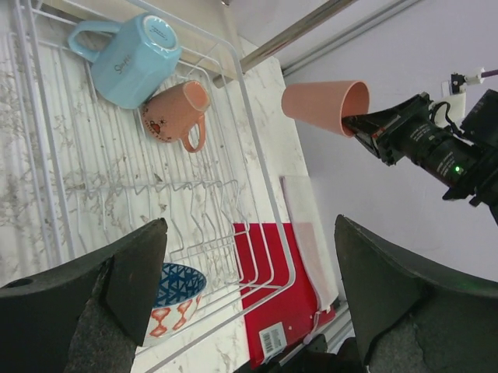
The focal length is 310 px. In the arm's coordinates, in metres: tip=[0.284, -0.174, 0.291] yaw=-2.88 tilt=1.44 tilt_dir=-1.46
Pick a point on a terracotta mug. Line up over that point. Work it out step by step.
Terracotta mug: at (172, 113)
Spot straight below the gripper: (43, 290)
Offset right in the picture ≈ 0.060 m
Offset up in the picture ≈ 0.225 m
Picture right, in the arm's axes = (cos(yaw), sin(yaw)) = (cos(-2.88), sin(-2.88)) = (-0.966, -0.259)
Picture up, in the arm's axes = (-sin(yaw), cos(yaw)) = (0.259, -0.966)
Move = offset right · picture right + offset up · picture up = 0.060 · (-0.966, -0.259) + 0.225 · (0.259, -0.966) = (0.000, -0.233) m
Goal = tip + move = (0.284, -0.174) + (0.000, -0.233) = (0.284, -0.407) m
Distance to move = √(0.000² + (-0.233)²) = 0.233 m
Lined up before the move (within 0.02 m)? 0.233 ≥ 0.02, so no
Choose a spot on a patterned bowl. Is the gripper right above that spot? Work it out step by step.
Patterned bowl: at (182, 284)
Spot straight below the gripper: (43, 290)
Offset right in the picture ≈ 0.122 m
Offset up in the picture ≈ 0.016 m
Picture right, in the arm's axes = (cos(yaw), sin(yaw)) = (cos(-2.88), sin(-2.88)) = (-0.966, -0.259)
Picture up, in the arm's axes = (-sin(yaw), cos(yaw)) = (0.259, -0.966)
Move = offset right · picture right + offset up · picture up = 0.122 · (-0.966, -0.259) + 0.016 · (0.259, -0.966) = (-0.114, -0.047) m
Goal = tip + move = (0.284, -0.174) + (-0.114, -0.047) = (0.170, -0.221) m
Distance to move = √((-0.114)² + (-0.047)²) = 0.123 m
Lined up (within 0.02 m)? 0.123 ≥ 0.02, so no
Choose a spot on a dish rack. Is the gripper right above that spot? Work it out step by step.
Dish rack: at (87, 178)
Spot straight below the gripper: (43, 290)
Offset right in the picture ≈ 0.009 m
Offset up in the picture ≈ 0.134 m
Picture right, in the arm's axes = (cos(yaw), sin(yaw)) = (cos(-2.88), sin(-2.88)) = (-0.966, -0.259)
Picture up, in the arm's axes = (-sin(yaw), cos(yaw)) = (0.259, -0.966)
Move = offset right · picture right + offset up · picture up = 0.009 · (-0.966, -0.259) + 0.134 · (0.259, -0.966) = (0.026, -0.132) m
Goal = tip + move = (0.284, -0.174) + (0.026, -0.132) = (0.310, -0.306) m
Distance to move = √(0.026² + (-0.132)²) = 0.135 m
Lined up (within 0.02 m)? 0.135 ≥ 0.02, so no
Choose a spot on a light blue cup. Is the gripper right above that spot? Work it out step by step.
Light blue cup: at (141, 56)
Spot straight below the gripper: (43, 290)
Offset right in the picture ≈ -0.011 m (measured parallel to the ground, though from here the point appears right of the landing spot)
Offset up in the picture ≈ 0.243 m
Picture right, in the arm's axes = (cos(yaw), sin(yaw)) = (cos(-2.88), sin(-2.88)) = (-0.966, -0.259)
Picture up, in the arm's axes = (-sin(yaw), cos(yaw)) = (0.259, -0.966)
Move = offset right · picture right + offset up · picture up = -0.011 · (-0.966, -0.259) + 0.243 · (0.259, -0.966) = (0.074, -0.232) m
Goal = tip + move = (0.284, -0.174) + (0.074, -0.232) = (0.358, -0.406) m
Distance to move = √(0.074² + (-0.232)²) = 0.244 m
Lined up (within 0.02 m)? 0.244 ≥ 0.02, so no
